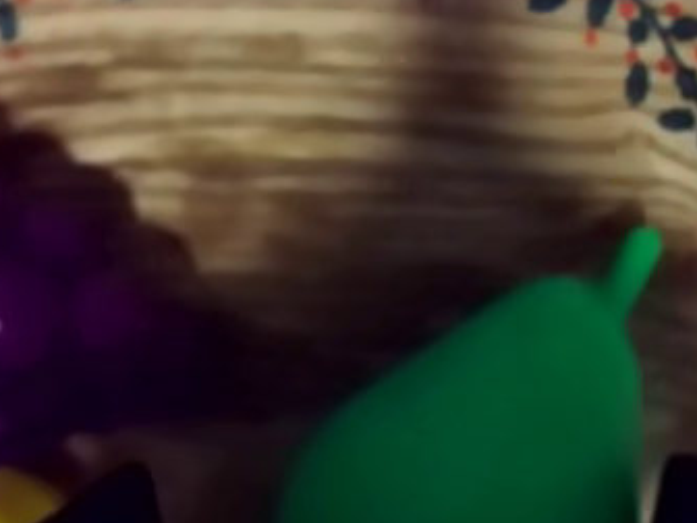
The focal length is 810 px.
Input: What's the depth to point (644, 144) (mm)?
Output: Approx. 145 millimetres.
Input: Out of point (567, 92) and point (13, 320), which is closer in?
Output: Point (13, 320).
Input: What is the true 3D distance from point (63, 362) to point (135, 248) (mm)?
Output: Approx. 33 millimetres.
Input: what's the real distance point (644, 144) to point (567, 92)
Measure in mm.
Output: Approx. 18 millimetres.
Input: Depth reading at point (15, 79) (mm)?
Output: Approx. 144 millimetres.
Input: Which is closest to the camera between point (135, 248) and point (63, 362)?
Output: Point (63, 362).
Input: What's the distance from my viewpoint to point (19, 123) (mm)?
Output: Approx. 147 millimetres.
